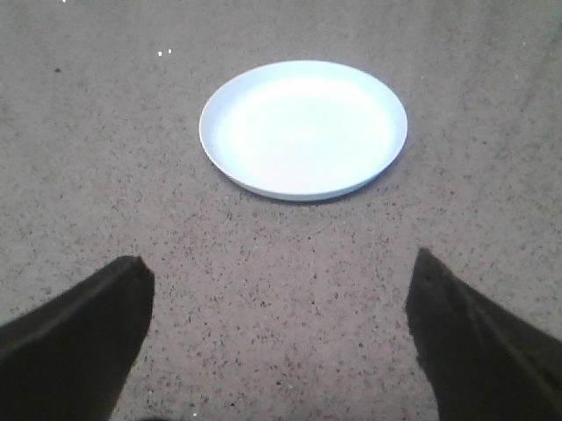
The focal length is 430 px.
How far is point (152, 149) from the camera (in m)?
0.394
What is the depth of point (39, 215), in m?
0.347
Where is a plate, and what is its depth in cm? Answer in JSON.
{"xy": [303, 131], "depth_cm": 40.3}
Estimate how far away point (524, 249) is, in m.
0.308
